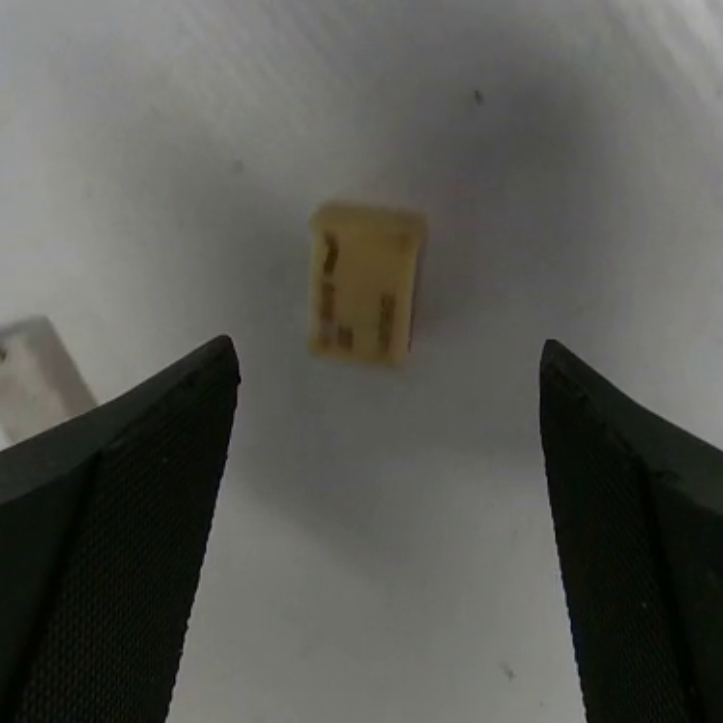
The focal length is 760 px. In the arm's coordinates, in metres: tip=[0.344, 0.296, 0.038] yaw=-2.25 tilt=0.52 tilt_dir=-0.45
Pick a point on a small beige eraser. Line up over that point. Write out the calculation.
Small beige eraser: at (367, 245)
Going straight down, the gripper lands at: (394, 329)
Error right in the image ≈ -0.006 m
Error up in the image ≈ 0.018 m
Image right, in the arm's axes = (cos(yaw), sin(yaw)) = (cos(-2.25), sin(-2.25)) = (-0.628, -0.778)
Image up, in the arm's axes = (-sin(yaw), cos(yaw)) = (0.778, -0.628)
Move = error right * image right + error up * image up = -0.006 * (-0.628, -0.778) + 0.018 * (0.778, -0.628) = (0.018, -0.007) m
New position = tip + move = (0.344, 0.296) + (0.018, -0.007) = (0.362, 0.289) m
Length of the move = sqrt(0.018^2 + (-0.007)^2) = 0.019 m
Lined up already (within 0.02 m)? 0.019 < 0.02, so yes
